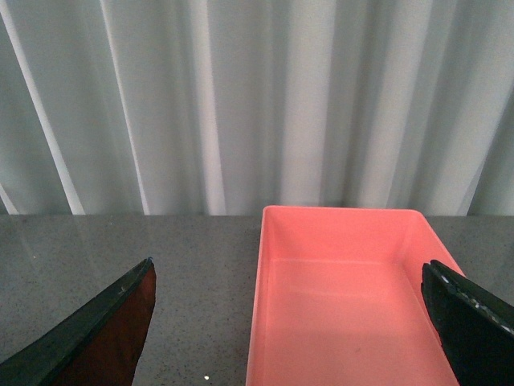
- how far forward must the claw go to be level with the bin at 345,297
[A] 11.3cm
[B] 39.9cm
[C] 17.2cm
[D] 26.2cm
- D
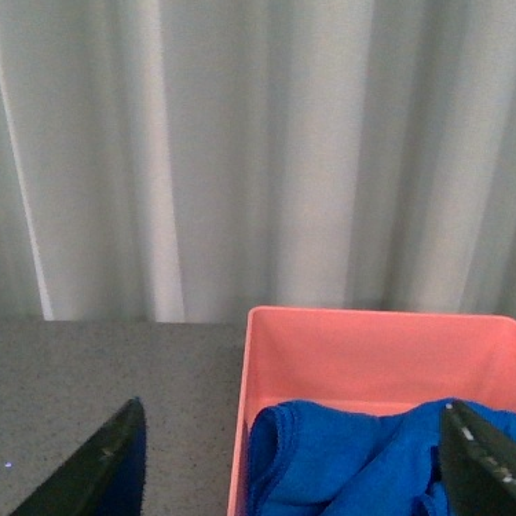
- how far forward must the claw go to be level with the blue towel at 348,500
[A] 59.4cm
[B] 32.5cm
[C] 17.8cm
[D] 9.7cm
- C
